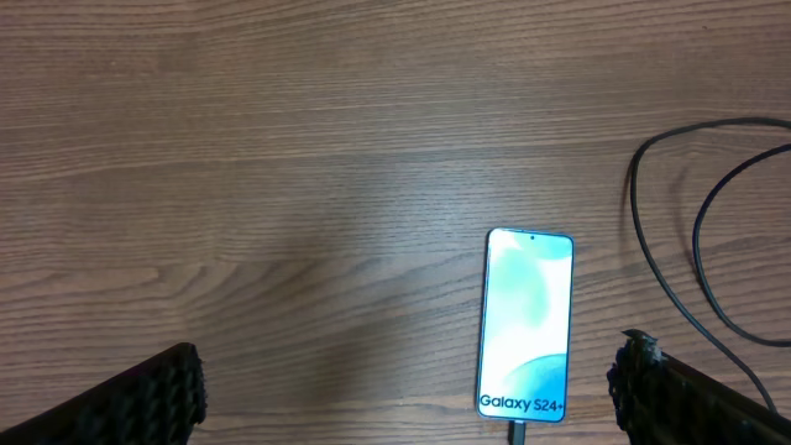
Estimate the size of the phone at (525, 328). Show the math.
Real size ≈ 15.7 cm
Edge pixels: (520, 421), (531, 233)
Size in the image = √((531 - 520)² + (421 - 233)²) = 188 px
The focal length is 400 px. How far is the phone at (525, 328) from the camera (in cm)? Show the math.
Depth = focal length · real size / size in the image = 400 · 15.7 / 188 = 33.4 cm
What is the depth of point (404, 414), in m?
0.337
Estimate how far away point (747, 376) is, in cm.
35.4
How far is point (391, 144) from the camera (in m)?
0.360
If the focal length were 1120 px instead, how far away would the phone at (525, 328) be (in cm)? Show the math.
Depth = focal length · real size / size in the image = 1120 · 15.7 / 188 = 93.5 cm
